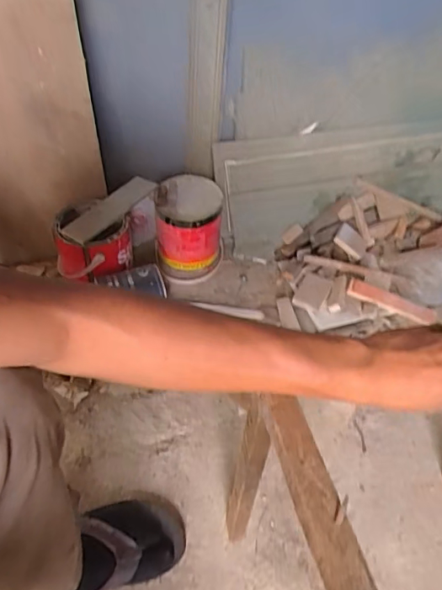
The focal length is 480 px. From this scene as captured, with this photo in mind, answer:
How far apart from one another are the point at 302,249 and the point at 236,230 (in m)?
0.165

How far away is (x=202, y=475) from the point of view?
775mm

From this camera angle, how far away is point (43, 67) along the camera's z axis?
2.841 ft

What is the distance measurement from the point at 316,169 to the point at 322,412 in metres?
0.600

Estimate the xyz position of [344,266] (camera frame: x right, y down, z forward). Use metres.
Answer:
(0.277, -0.065, 1.070)

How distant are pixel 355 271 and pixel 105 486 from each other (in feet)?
2.188

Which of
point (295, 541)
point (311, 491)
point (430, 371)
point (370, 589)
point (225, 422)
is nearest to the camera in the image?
point (370, 589)

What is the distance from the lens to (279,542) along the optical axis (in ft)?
2.353

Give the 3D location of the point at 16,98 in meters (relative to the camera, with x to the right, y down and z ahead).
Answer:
(-0.386, -0.372, 0.876)

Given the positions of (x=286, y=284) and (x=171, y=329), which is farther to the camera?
(x=286, y=284)

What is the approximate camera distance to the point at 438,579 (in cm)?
69.5

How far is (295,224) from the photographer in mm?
1119

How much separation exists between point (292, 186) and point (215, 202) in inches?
8.49

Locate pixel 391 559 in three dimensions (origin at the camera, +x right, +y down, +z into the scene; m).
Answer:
(0.245, 0.382, 0.706)

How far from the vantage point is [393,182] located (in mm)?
1226

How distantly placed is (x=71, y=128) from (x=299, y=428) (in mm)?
807

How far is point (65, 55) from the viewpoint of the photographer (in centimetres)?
88.6

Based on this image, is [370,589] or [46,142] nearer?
[370,589]

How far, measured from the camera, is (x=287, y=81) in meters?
1.096

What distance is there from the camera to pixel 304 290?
105.1 centimetres

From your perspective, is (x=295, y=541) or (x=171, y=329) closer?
(x=171, y=329)

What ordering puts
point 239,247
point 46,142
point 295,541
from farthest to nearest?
point 239,247, point 46,142, point 295,541

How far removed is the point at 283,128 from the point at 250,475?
0.907m
